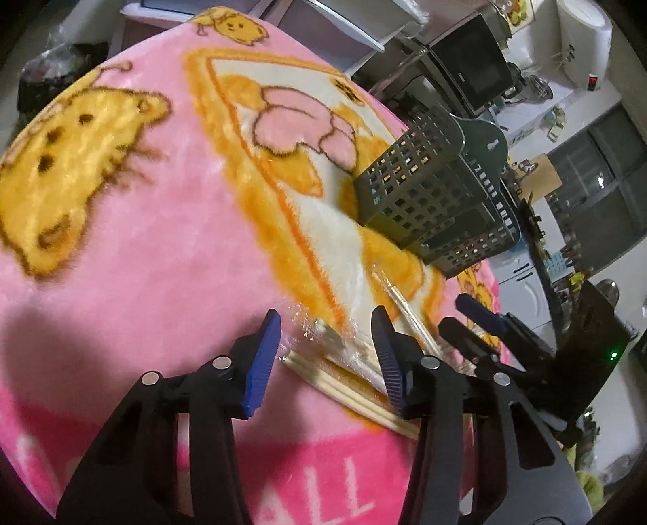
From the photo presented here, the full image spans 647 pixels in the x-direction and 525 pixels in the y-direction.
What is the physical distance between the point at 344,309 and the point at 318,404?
0.067 m

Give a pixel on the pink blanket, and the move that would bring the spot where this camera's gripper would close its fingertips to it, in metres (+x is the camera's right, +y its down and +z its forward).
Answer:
(134,250), offset (-0.090, -0.038, -0.036)

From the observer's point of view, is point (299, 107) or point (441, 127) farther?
point (299, 107)

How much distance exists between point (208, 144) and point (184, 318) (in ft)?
0.392

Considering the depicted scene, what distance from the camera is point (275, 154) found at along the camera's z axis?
0.190 meters

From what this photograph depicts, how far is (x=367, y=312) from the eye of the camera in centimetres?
17.9

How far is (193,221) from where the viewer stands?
0.403ft

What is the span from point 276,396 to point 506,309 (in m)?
1.858

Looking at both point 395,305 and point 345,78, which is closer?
point 395,305

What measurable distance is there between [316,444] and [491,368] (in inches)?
4.85

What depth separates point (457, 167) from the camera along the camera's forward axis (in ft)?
0.537

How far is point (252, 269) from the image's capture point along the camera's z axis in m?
0.135

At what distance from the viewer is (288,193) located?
0.180 m

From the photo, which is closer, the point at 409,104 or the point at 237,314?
the point at 237,314

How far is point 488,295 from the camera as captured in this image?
17.33 inches

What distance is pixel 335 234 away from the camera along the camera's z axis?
19.2 centimetres

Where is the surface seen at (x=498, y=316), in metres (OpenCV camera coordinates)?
(0.164, 0.055, 0.187)

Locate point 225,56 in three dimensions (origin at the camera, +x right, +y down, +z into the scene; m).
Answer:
(-0.121, -0.250, 0.216)
